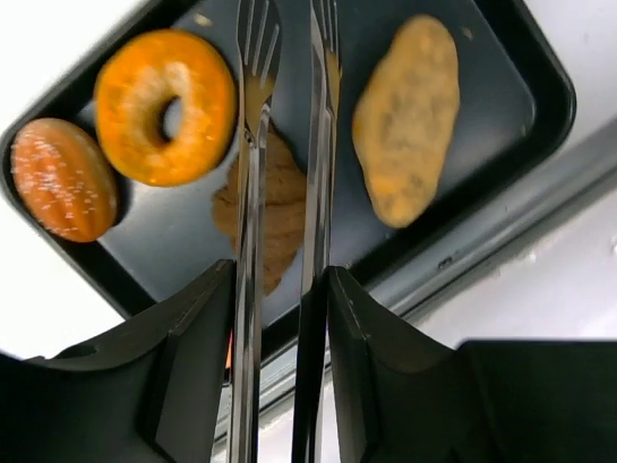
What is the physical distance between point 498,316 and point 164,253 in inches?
10.34

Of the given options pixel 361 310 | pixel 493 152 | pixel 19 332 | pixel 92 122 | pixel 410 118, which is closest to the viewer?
pixel 361 310

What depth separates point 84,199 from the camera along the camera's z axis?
0.901 ft

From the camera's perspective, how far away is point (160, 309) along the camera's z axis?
0.101 meters

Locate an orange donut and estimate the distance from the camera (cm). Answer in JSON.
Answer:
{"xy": [166, 105], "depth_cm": 29.7}

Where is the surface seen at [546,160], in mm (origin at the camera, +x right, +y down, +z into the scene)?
(159, -48, 300)

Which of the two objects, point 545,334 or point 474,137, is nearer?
point 474,137

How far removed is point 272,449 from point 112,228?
22.7 centimetres

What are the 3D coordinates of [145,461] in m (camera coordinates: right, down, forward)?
(-0.026, 0.037, 0.071)

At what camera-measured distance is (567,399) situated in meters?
0.032

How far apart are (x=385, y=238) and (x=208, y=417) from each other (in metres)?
0.240

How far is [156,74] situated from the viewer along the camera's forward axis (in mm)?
261

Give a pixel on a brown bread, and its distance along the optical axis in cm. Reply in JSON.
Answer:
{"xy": [283, 209], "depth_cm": 27.6}

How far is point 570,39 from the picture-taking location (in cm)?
30.2

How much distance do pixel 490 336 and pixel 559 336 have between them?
5.6 cm

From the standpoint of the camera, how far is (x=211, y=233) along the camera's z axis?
32.7 cm

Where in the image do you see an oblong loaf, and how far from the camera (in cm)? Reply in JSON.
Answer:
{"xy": [408, 117], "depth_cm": 27.3}

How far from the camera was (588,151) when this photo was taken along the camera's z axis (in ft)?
1.065

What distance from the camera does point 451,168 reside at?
32.2cm

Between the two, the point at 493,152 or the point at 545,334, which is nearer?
the point at 493,152
